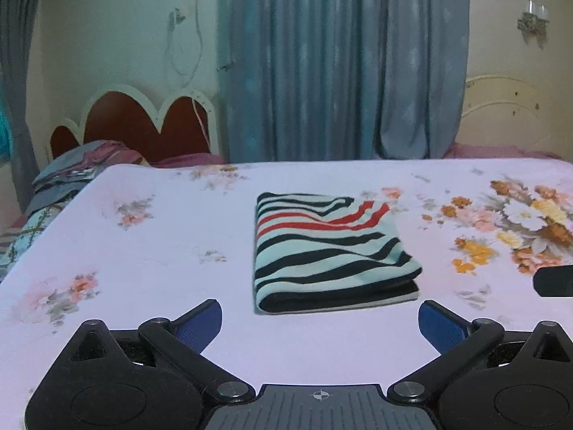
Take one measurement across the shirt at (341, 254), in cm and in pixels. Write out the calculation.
Actual size ≈ 24.1 cm
Opposite edges: (254, 253), (412, 256)
Size in pixels = sqrt((412 - 254)^2 + (256 - 253)^2) = 158 px
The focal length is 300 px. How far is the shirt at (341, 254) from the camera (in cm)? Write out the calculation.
Distance = focal length * actual size / size in pixels = 300 * 24.1 / 158 = 45.8 cm
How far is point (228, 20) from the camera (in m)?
1.42
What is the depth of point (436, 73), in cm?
162.0
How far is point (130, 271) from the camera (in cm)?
43.5
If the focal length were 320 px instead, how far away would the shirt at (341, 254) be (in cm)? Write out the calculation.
Distance = focal length * actual size / size in pixels = 320 * 24.1 / 158 = 48.8 cm
